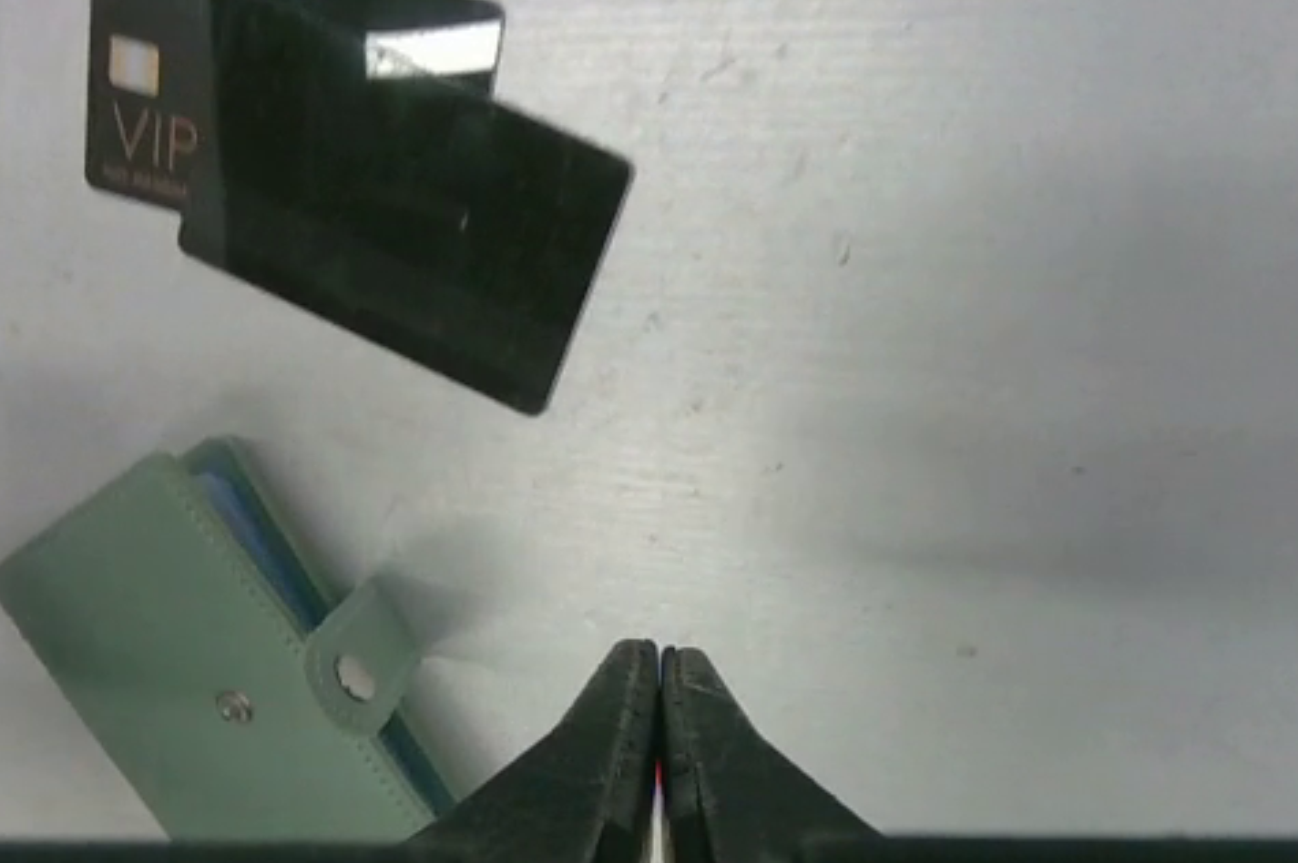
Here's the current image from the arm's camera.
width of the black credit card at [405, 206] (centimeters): 5
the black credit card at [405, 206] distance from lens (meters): 0.21
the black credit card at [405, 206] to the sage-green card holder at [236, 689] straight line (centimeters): 11
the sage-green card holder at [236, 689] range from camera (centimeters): 23
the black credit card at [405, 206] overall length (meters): 0.08
